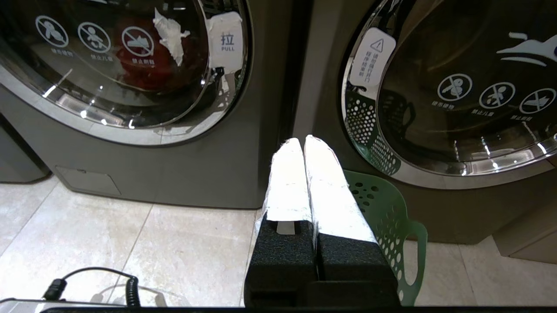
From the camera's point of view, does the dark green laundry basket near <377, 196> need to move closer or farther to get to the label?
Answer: closer
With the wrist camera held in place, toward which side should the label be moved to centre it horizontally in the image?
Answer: left
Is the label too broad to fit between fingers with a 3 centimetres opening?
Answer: yep
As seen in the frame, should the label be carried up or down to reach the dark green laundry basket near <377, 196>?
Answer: down
